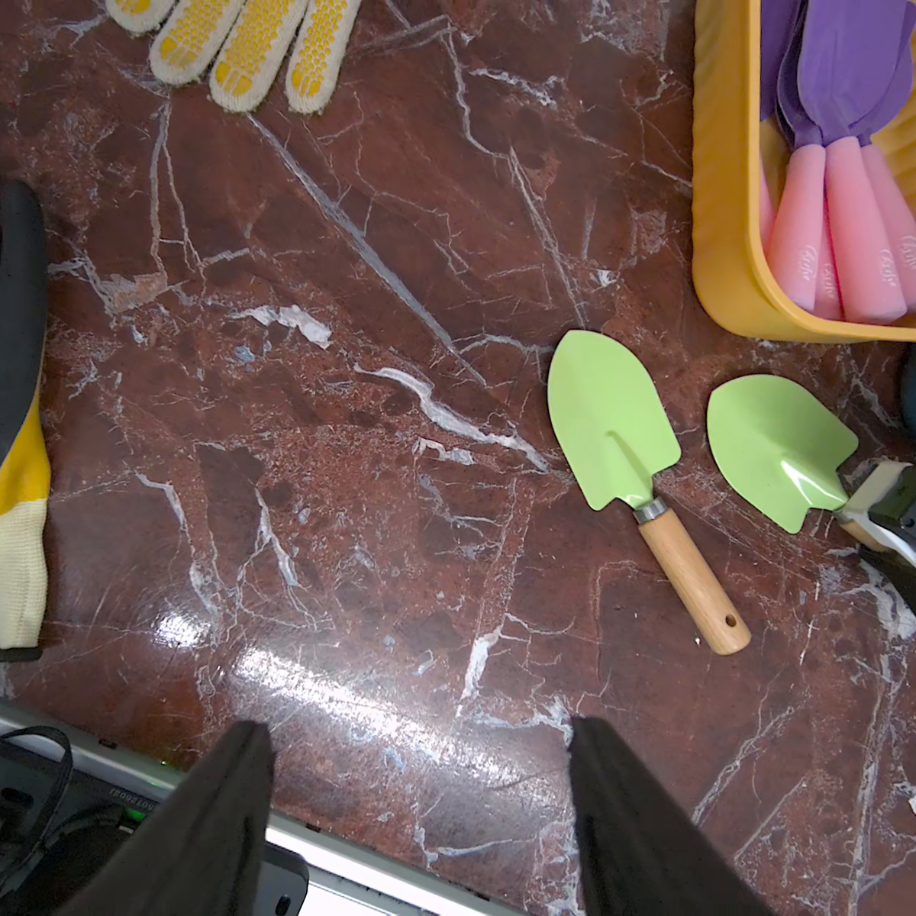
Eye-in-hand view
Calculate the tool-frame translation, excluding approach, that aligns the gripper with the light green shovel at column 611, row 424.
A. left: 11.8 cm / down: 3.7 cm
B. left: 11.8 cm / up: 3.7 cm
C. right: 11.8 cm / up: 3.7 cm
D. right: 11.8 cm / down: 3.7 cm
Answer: D
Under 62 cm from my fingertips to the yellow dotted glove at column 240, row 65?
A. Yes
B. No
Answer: A
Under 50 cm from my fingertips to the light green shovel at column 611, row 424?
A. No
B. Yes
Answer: B
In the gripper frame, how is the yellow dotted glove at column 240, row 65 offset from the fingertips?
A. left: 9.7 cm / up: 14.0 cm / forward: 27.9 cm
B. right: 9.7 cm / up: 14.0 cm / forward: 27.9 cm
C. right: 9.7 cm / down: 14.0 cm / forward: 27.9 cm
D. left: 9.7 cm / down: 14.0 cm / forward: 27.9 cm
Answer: A
